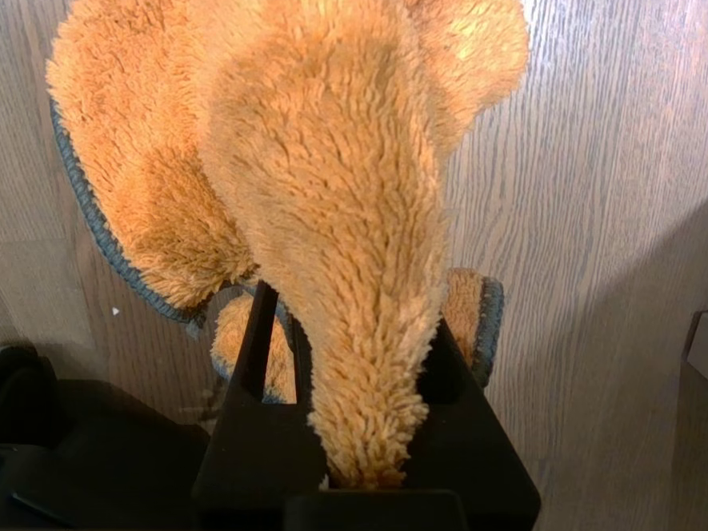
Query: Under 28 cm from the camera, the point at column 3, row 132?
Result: nope
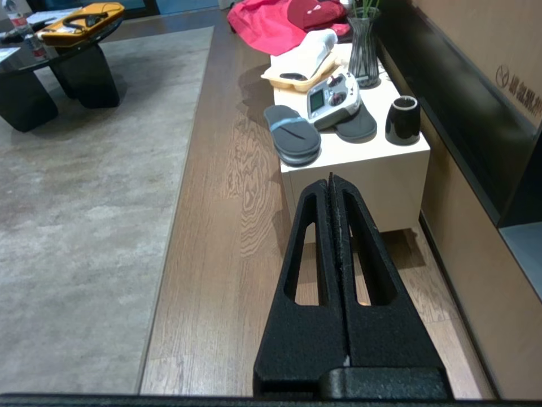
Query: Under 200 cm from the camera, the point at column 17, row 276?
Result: yep
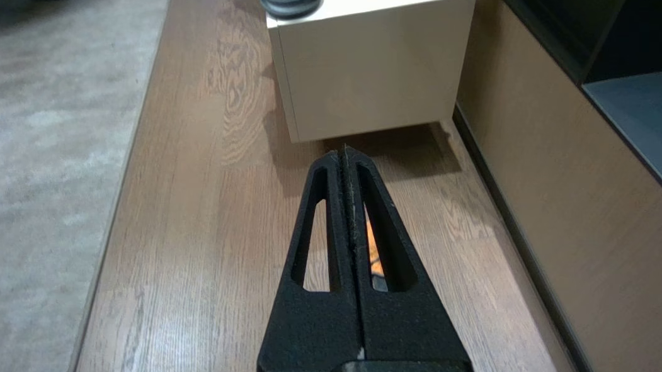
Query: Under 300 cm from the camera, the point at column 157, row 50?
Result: yep
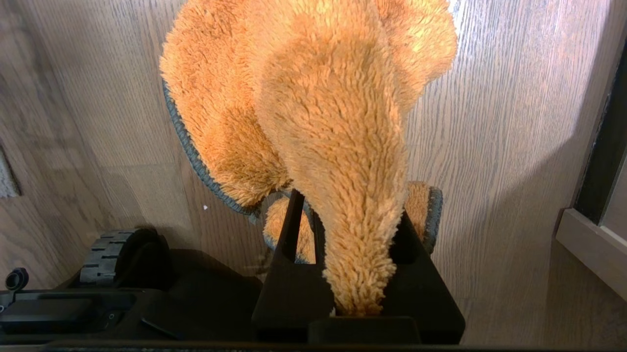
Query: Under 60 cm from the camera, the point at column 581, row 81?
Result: yep
